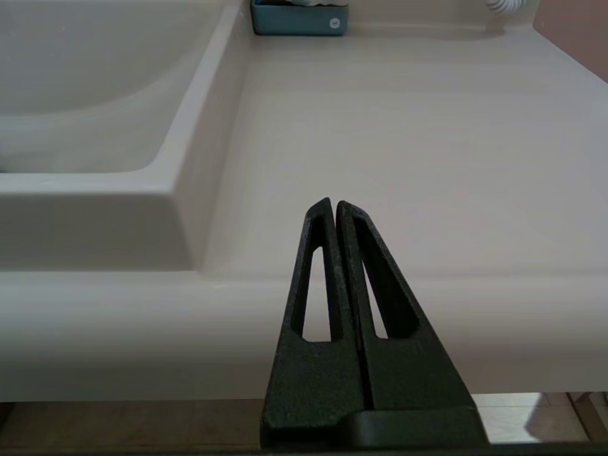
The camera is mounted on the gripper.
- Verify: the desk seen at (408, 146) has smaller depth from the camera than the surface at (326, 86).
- yep
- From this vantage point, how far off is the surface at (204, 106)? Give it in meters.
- 0.255 meters, roughly.
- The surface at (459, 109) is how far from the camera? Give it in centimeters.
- It's 35.6 centimeters away.
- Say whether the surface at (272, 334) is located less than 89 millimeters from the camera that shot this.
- nope
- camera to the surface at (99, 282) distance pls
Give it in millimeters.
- I'd estimate 203 millimeters.
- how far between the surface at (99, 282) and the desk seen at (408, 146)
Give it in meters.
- roughly 0.230 meters
